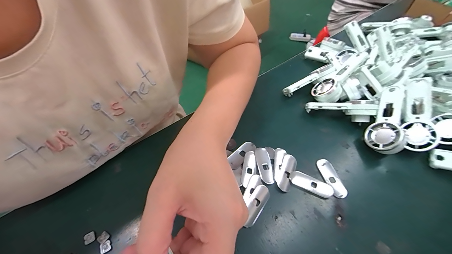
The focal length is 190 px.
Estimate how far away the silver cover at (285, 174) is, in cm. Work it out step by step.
Edge pixels: (291, 155), (281, 190)
True size ≈ 4.7 cm
Size in the image = √((291 - 281)² + (190 - 155)²) = 36 px
Distance = focal length × true size / size in the image = 190 × 4.7 / 36 = 24.8 cm
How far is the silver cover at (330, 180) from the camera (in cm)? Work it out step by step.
Edge pixels: (320, 159), (343, 198)
True size ≈ 5.7 cm
Size in the image = √((343 - 320)² + (198 - 159)²) = 45 px
Distance = focal length × true size / size in the image = 190 × 5.7 / 45 = 24.1 cm
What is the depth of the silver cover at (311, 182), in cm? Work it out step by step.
Edge pixels: (289, 174), (332, 194)
True size ≈ 5.8 cm
Size in the image = √((332 - 289)² + (194 - 174)²) = 47 px
Distance = focal length × true size / size in the image = 190 × 5.8 / 47 = 23.4 cm
